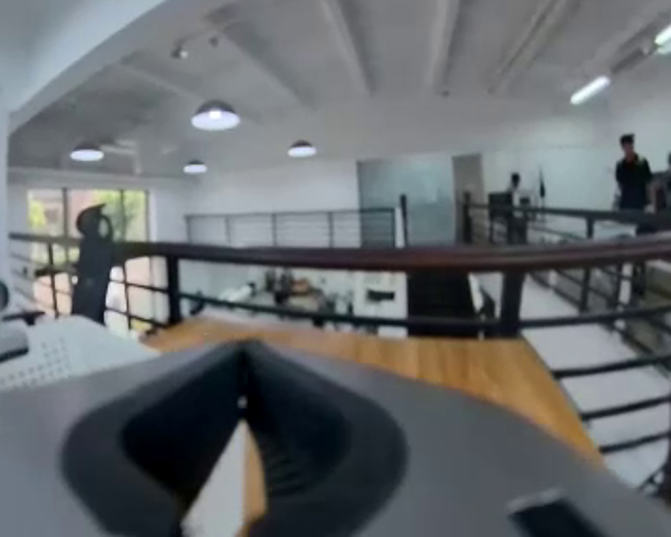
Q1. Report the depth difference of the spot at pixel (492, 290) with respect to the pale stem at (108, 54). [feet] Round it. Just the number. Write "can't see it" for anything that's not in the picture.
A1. can't see it

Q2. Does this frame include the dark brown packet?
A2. nope

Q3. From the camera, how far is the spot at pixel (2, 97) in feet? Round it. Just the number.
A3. 3

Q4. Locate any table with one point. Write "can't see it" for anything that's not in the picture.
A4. (462, 371)

